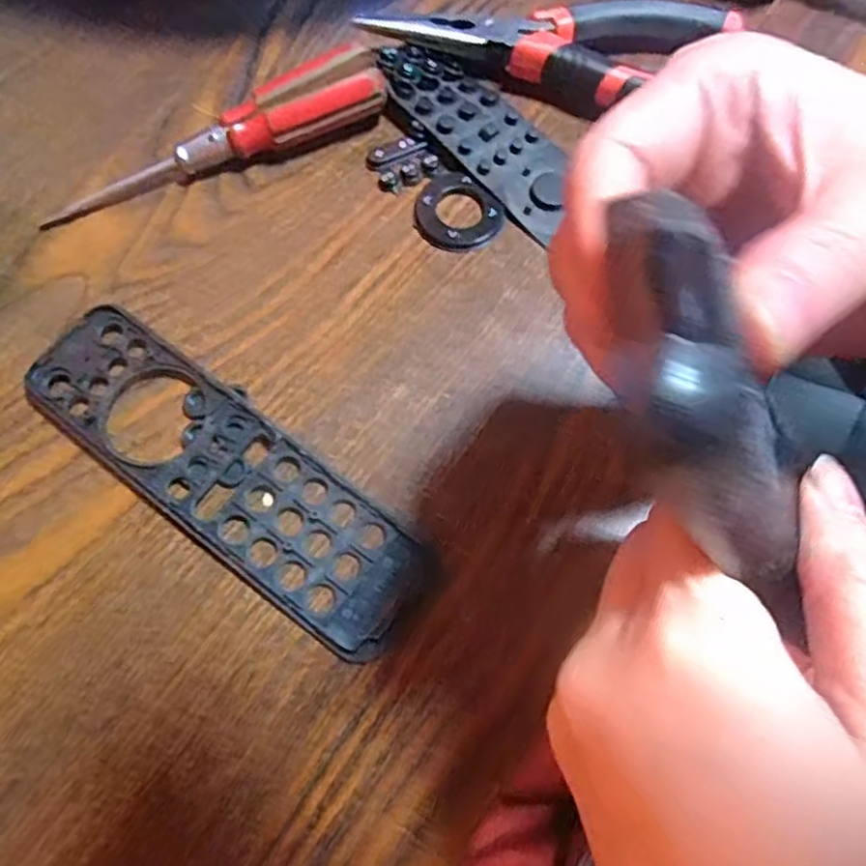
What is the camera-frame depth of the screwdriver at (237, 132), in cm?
27.1
